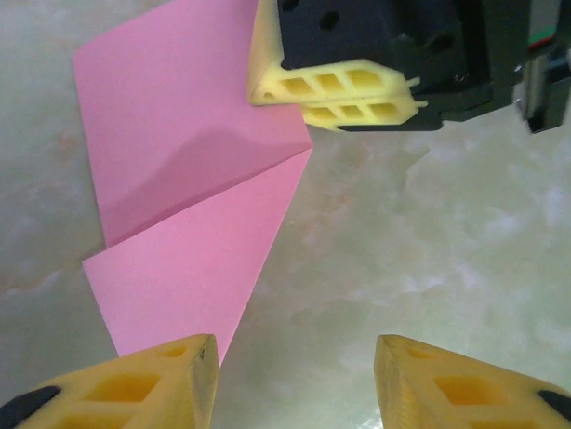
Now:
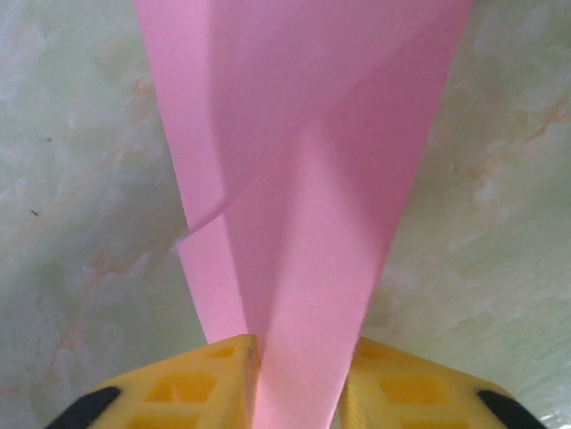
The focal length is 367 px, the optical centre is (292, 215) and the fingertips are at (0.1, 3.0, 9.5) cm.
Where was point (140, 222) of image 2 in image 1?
[53, 245]
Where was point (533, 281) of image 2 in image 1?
[332, 289]
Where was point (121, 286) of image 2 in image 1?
[25, 301]
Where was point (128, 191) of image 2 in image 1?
[43, 219]
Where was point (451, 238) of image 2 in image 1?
[289, 264]
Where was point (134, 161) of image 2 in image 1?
[51, 195]
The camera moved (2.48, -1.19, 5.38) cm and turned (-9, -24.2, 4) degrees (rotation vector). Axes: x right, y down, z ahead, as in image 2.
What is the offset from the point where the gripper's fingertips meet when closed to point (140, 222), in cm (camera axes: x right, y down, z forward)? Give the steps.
Same point in image 1: (53, 245)
Lens distortion: small
Without the rotation = (53, 245) rotated by (9, 24.2, -4) degrees = (235, 195)
Disparity in x = 235 - 140 = 95 px
Pixels from centre = 235 - 292 = -57 px
Depth = (focal length · move right - pixels from centre · move ahead) / disparity = (367 · 2.48 - (-57) · 5.38) / 95 = (910.16 - (-306.66)) / 95 = 1216.82 / 95 = 12.8 cm
Right of the camera = (x - centre x) · depth / focal length = (140 - 292) · 12.8 / 367 = -5.3 cm
Down from the camera = (y - centre y) · depth / focal length = (222 - 215) · 12.8 / 367 = 0.2 cm
Offset = (right, down, depth) - fingertips = (-5.3, 0.2, 12.8) - (0.1, 3.0, 9.5) = (-5.4, -2.8, 3.3) cm
Between the fingers? no
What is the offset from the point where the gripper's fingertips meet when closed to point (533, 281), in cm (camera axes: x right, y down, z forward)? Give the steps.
Same point in image 1: (332, 289)
Lens distortion: small
Without the rotation = (332, 289) rotated by (9, 24.2, -4) degrees = (509, 227)
Disparity in y = 227 - 281 = -54 px
Pixels from centre = 227 - 215 = 12 px
Depth = (focal length · move down - pixels from centre · move ahead) / disparity = (367 · (-1.19) - 12 · 5.38) / (-54) = (-436.73 - 64.56) / (-54) = -501.29 / (-54) = 9.3 cm
Right of the camera = (x - centre x) · depth / focal length = (533 - 292) · 9.3 / 367 = 6.1 cm
Down from the camera = (y - centre y) · depth / focal length = (281 - 215) · 9.3 / 367 = 1.7 cm
Offset = (right, down, depth) - fingertips = (6.1, 1.7, 9.3) - (0.1, 3.0, 9.5) = (6.0, -1.3, -0.2) cm
Between the fingers? no
